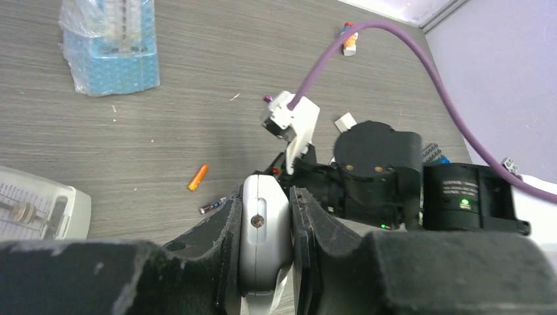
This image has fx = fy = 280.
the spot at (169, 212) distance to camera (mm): 381
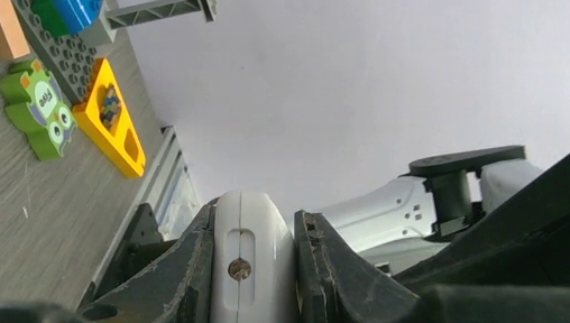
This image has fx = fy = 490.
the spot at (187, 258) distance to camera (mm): 100
